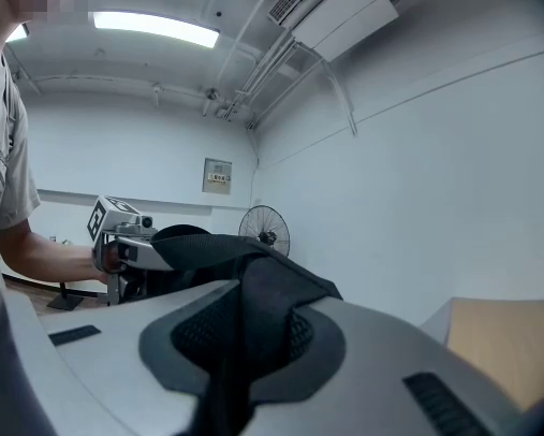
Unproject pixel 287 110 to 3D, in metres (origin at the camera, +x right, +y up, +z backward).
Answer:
(0.255, 1.558, -2.059)

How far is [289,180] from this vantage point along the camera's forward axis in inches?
80.63

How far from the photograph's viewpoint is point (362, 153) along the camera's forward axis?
127.7cm

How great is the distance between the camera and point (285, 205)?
6.859 ft

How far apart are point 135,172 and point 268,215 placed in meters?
1.918

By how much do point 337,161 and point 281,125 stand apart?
117.3 centimetres

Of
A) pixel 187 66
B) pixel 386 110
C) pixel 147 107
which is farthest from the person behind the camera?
pixel 147 107

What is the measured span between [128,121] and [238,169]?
1.922 m

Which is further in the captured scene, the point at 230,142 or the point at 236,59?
the point at 230,142

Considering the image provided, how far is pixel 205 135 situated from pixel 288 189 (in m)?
1.601

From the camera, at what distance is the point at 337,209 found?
4.927 feet

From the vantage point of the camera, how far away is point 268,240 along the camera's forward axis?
1.873 m

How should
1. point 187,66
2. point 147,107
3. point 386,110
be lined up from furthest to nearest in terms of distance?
1. point 147,107
2. point 187,66
3. point 386,110

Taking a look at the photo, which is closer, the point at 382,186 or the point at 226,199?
the point at 382,186

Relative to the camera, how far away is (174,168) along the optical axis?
6.593 feet

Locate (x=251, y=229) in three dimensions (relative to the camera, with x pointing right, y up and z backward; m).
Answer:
(-0.252, -0.143, -2.004)

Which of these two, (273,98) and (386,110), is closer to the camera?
(386,110)

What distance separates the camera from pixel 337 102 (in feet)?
4.639

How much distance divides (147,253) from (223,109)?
2817mm

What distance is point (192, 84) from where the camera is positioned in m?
1.682

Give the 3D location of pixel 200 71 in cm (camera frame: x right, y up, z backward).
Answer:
(-93.2, 199.5, -154.1)

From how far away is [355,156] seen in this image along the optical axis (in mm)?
1329

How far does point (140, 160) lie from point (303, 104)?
2.375 metres
